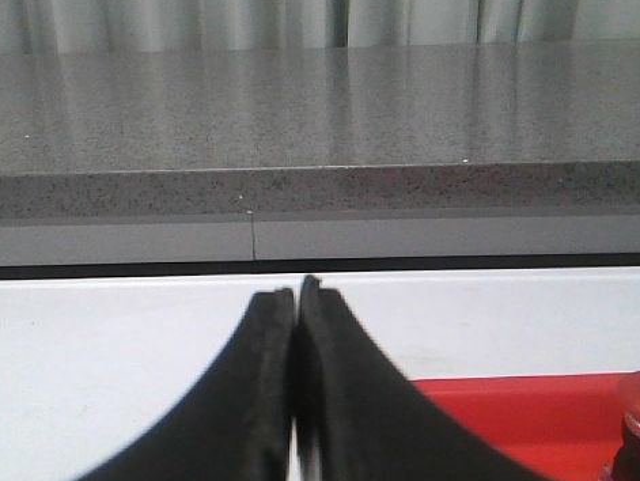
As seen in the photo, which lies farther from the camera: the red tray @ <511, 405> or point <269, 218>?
point <269, 218>

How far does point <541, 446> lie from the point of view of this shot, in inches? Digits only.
15.4

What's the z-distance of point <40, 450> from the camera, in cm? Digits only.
39.6

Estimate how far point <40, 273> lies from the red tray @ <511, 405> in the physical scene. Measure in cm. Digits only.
41.3

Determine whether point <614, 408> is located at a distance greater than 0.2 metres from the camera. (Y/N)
Y.

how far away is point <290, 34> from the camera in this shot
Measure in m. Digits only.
1.066

